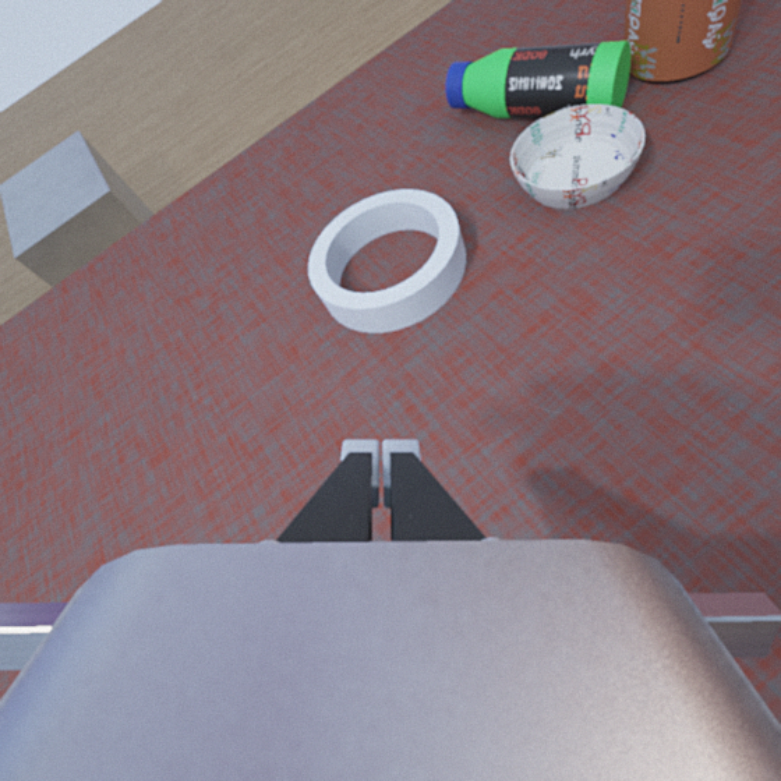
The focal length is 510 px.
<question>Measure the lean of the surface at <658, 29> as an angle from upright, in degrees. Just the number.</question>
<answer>0</answer>
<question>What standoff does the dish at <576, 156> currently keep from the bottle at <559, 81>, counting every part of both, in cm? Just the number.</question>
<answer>0.4</answer>
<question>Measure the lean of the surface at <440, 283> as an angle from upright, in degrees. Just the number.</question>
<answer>1</answer>
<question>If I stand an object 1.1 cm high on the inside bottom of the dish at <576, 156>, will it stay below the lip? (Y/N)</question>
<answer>Y.</answer>
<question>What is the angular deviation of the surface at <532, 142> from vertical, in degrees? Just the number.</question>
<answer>20</answer>
